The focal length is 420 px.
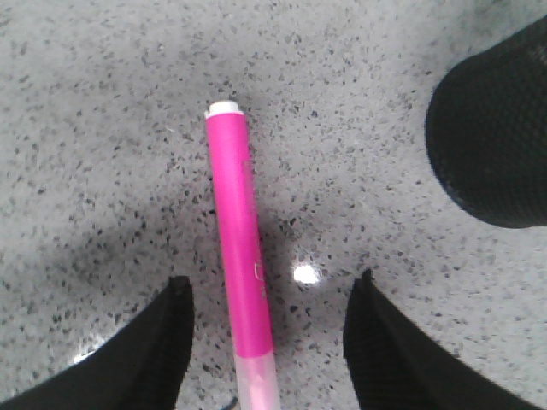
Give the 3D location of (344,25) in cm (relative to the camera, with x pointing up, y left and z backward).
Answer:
(7.2, -3.1, -18.6)

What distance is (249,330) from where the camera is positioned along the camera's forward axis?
15.9cm

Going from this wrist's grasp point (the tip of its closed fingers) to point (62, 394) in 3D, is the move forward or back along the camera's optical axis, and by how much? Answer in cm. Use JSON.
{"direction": "back", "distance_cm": 5.4}

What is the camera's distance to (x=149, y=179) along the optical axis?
0.553ft

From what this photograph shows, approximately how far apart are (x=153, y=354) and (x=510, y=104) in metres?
0.133

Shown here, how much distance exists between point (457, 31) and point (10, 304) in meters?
0.219

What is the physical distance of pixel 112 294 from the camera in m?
0.163

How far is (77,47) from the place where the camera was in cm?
16.7

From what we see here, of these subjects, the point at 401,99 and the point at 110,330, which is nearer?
the point at 110,330

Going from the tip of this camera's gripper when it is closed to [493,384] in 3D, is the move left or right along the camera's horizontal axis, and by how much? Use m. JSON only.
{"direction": "right", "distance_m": 0.036}

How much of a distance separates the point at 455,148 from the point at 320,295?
8.3 cm

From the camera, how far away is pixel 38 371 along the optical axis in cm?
15.8

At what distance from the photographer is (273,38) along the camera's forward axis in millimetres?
181

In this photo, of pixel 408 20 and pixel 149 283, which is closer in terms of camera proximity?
pixel 149 283

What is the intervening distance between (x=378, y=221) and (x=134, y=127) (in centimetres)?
10.9

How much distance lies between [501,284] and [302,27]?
0.143 meters

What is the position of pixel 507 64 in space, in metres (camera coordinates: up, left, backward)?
(0.043, -0.081, -0.148)

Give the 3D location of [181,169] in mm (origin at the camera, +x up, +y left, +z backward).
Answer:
(8, 38, -171)

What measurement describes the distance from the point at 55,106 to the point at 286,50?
9.6cm

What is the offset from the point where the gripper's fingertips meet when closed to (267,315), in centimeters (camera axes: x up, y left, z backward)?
(-1.6, 0.2, -4.7)

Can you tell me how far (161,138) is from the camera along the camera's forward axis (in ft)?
0.559

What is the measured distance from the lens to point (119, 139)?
0.168 meters

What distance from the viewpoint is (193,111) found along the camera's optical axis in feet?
0.569

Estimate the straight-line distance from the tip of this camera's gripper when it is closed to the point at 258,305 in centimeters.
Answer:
4.5

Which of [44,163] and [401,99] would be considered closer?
[44,163]
